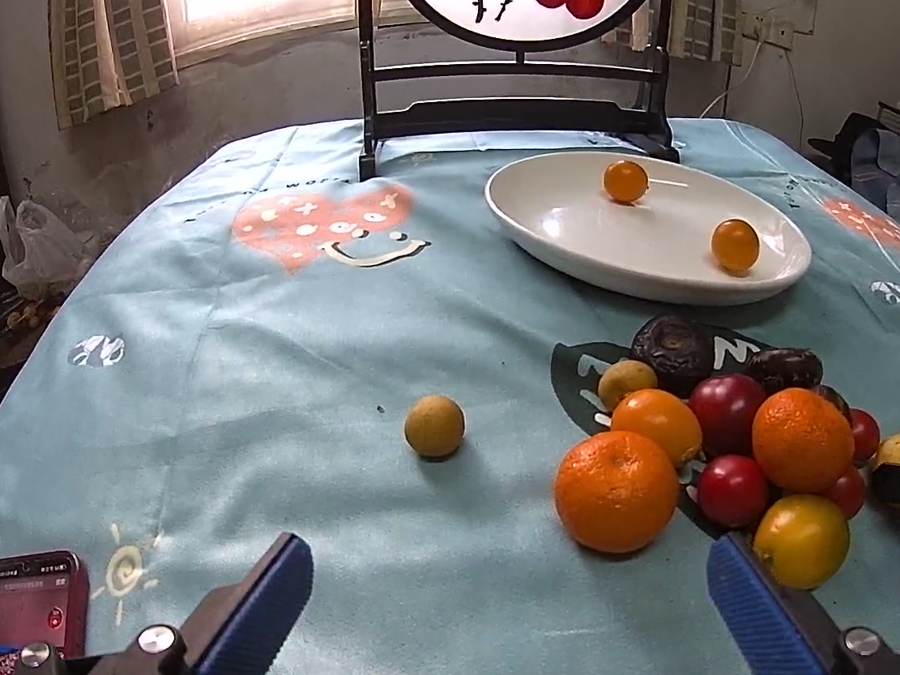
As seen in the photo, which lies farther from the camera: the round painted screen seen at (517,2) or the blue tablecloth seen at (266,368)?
Depth comparison of the round painted screen seen at (517,2) and the blue tablecloth seen at (266,368): the farther is the round painted screen.
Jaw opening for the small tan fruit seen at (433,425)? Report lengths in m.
A gripper closing on the small tan fruit seen at (433,425) needs an opening of about 0.026m.
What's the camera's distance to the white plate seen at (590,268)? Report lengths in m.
The distance between the lens and the white plate seen at (590,268) is 0.276m.
